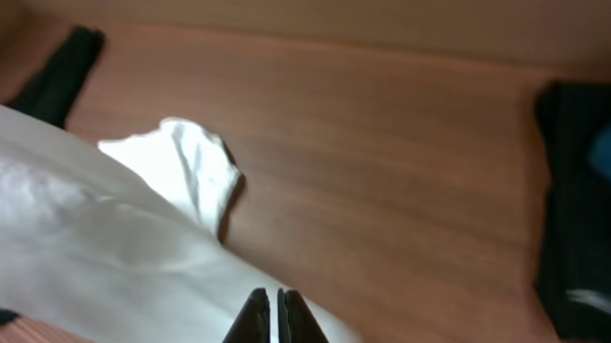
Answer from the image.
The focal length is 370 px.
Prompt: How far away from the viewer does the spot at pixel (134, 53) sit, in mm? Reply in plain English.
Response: The distance from the camera to the spot at pixel (134, 53) is 639 mm.

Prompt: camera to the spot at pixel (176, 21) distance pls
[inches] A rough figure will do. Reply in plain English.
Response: The camera sees the spot at pixel (176, 21) at a depth of 25 in.

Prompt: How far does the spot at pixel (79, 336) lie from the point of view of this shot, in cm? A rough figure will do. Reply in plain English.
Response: Seen from the camera, the spot at pixel (79, 336) lies at a depth of 42 cm.

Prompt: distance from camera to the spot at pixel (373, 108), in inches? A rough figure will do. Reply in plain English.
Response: Looking through the camera, the spot at pixel (373, 108) is about 19 in away.

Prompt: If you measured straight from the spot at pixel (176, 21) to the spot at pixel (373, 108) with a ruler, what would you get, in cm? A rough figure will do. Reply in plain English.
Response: The actual distance between the spot at pixel (176, 21) and the spot at pixel (373, 108) is close to 40 cm.

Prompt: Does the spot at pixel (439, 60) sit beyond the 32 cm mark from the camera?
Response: Yes.

